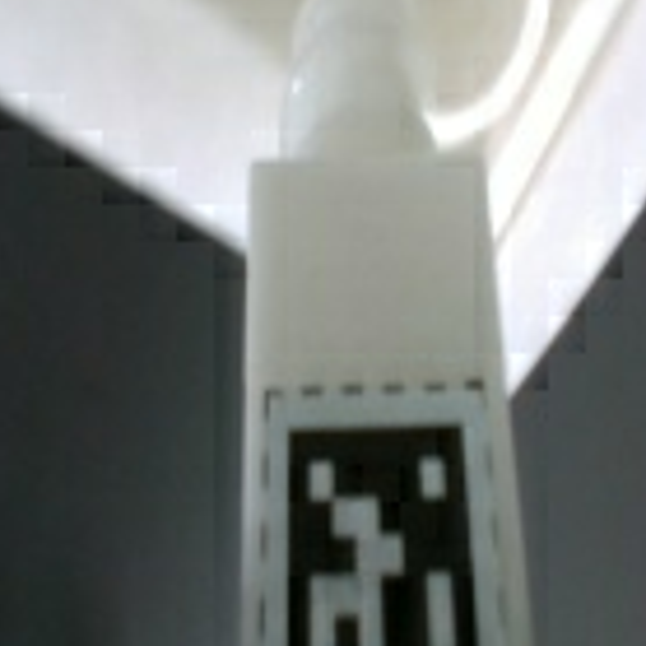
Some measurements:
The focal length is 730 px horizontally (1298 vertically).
depth from camera for the point at (x=587, y=467)
A rough figure will do.
Answer: 22 cm
Checking: how far is the point at (x=90, y=123) from the point at (x=127, y=271)? A rough figure will do.
Answer: 6 cm
How much distance separates the camera from the point at (x=127, y=299)? A rough figure will do.
Answer: 19 cm
Range to the point at (x=546, y=118)? A rough figure will do.
Answer: 13 cm
Which is further off, the point at (x=127, y=271) or the point at (x=615, y=99)?
Answer: The point at (x=127, y=271)
Tell me the distance from the viewpoint to the point at (x=90, y=123). A rough figure will do.
Answer: 13 cm
